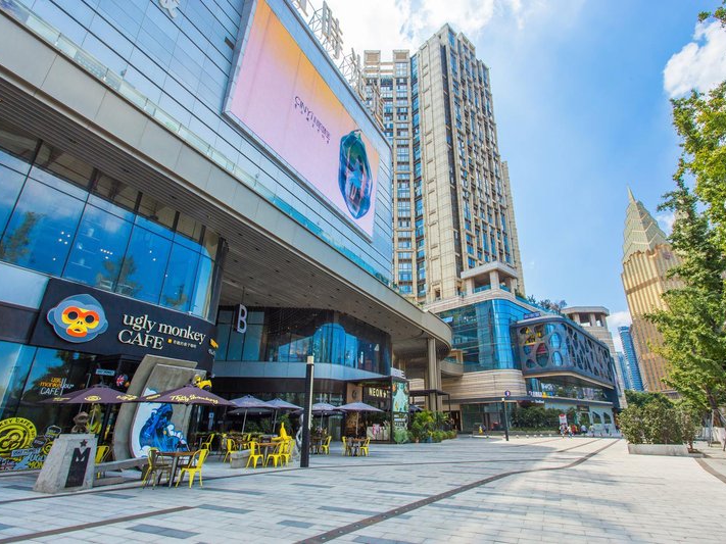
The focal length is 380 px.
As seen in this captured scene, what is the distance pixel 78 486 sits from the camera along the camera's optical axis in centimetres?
884

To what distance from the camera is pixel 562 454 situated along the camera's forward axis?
19303mm

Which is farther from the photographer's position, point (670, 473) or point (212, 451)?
point (212, 451)

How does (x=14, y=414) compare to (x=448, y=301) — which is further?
(x=448, y=301)

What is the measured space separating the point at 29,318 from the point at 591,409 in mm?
79130

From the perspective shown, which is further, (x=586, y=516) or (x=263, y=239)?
(x=263, y=239)

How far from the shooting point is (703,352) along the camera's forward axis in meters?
19.4

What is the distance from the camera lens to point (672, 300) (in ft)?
74.0

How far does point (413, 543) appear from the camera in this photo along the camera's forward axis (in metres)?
4.80

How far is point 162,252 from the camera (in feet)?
55.0

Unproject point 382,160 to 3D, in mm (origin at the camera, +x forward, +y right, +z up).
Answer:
(44628, 2353, 13146)

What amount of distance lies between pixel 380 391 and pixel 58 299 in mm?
23591

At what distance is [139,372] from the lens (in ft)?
47.9

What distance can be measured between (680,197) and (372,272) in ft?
64.8

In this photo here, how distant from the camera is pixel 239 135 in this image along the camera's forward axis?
24.3 meters

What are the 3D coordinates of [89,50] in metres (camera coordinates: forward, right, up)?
(16.77, -11.72, 9.52)

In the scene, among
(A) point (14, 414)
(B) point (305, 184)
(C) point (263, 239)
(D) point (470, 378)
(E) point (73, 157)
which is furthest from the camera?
(D) point (470, 378)

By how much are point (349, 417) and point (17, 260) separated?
22112 mm

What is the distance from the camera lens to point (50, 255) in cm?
1305

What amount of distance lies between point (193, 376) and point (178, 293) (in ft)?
12.1

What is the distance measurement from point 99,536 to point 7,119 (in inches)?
532

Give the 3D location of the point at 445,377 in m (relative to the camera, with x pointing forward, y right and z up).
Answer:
(58.40, 12.95, -16.38)

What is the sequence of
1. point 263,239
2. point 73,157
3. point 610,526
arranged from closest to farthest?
1. point 610,526
2. point 73,157
3. point 263,239
